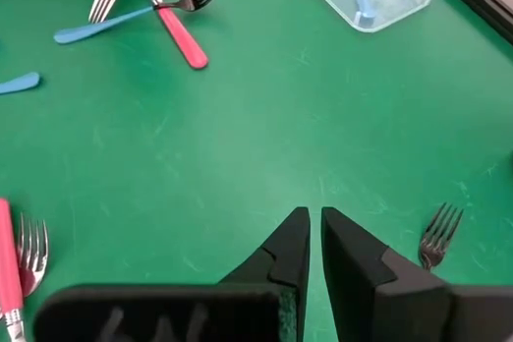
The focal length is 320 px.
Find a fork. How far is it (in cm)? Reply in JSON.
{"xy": [443, 224], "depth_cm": 28.1}
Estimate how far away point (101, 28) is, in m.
0.351
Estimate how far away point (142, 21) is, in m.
0.365
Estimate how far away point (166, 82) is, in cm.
33.2
